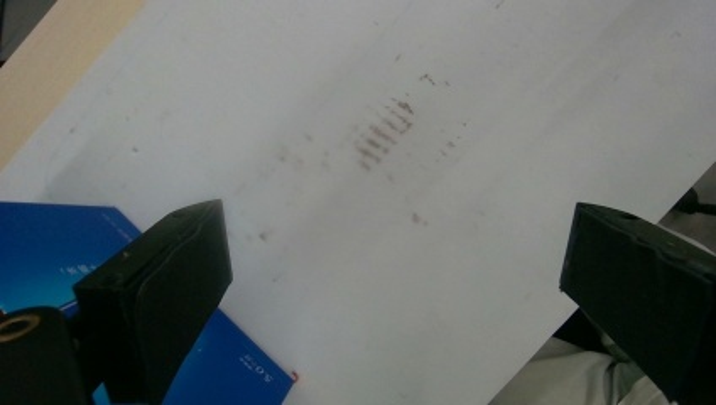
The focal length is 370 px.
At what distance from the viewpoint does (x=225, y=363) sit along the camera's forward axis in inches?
11.43

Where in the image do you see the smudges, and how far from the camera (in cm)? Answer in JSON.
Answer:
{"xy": [384, 137], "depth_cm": 33.9}

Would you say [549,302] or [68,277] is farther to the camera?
[549,302]

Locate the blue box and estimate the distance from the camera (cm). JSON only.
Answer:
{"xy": [53, 253], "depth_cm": 24.8}

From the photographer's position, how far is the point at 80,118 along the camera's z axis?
36.0 cm

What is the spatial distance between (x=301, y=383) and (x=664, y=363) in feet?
1.073

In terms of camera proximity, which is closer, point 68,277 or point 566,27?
point 68,277

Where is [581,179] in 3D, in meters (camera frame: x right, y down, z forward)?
(0.203, -0.020, 0.327)

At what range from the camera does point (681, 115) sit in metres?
0.323

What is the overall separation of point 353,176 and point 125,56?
10.05 inches

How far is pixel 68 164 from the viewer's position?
1.183 feet

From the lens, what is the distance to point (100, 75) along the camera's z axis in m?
0.359

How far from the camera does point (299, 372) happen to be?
0.341m

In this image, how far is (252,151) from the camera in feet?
1.140

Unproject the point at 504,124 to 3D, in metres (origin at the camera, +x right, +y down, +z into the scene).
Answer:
(0.134, -0.071, 0.332)

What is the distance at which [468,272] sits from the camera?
332 millimetres

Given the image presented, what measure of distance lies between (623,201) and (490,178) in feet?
0.393

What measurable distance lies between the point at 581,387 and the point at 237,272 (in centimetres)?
43.8
